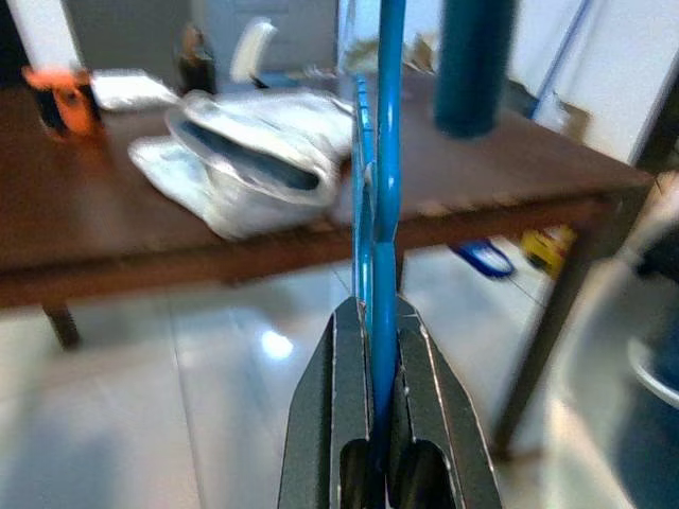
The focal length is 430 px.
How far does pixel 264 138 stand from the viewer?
0.44 metres

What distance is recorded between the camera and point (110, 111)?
26.58 inches

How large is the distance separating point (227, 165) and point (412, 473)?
1.264ft

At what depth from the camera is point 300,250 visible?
0.45 metres

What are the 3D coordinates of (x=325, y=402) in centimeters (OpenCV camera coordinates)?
(-0.3, 2.5, 7.1)

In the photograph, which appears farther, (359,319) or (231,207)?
(231,207)

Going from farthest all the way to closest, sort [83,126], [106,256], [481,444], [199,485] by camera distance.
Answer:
[199,485] > [83,126] > [106,256] > [481,444]

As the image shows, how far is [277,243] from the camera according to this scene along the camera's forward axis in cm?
43.4

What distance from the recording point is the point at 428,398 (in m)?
0.07

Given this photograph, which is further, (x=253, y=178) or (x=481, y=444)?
(x=253, y=178)

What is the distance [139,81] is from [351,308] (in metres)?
0.84

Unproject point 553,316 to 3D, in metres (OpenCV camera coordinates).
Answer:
(0.336, 0.103, 0.672)

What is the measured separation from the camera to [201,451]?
933 mm

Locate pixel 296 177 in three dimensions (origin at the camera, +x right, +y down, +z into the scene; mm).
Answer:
(-42, -71, 413)

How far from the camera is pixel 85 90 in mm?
623

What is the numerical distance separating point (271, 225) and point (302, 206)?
38 mm

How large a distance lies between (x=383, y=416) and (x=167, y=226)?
39.8cm

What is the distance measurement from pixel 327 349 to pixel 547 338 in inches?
28.33

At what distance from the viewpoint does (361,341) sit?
81 millimetres

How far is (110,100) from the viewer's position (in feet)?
2.35

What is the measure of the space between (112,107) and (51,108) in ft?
0.40

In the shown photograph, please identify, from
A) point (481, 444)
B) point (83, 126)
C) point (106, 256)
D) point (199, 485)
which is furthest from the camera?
point (199, 485)

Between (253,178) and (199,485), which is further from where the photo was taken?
(199,485)
